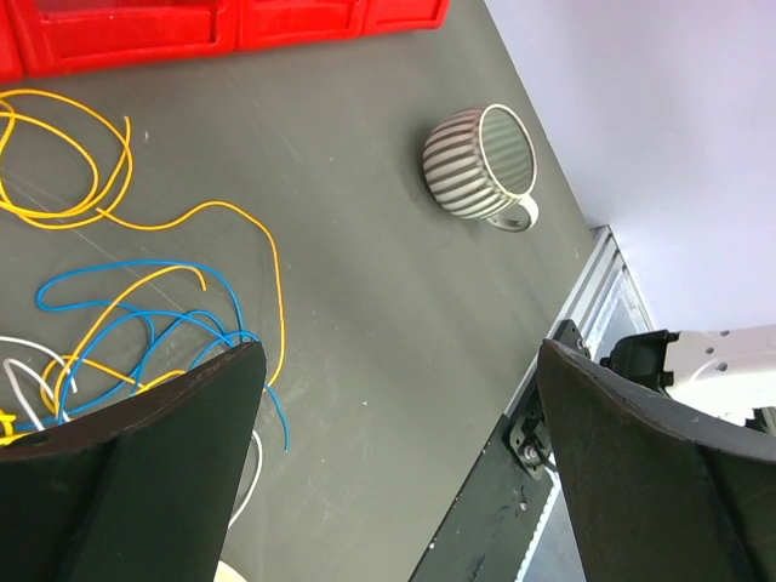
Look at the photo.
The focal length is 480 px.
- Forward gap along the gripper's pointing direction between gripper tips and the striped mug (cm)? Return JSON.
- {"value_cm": 26.3}
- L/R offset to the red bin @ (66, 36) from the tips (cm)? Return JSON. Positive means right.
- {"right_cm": -16.5}
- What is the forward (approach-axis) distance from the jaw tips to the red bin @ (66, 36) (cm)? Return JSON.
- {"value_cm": 16.3}
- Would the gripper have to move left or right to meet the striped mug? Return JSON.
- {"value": "right"}
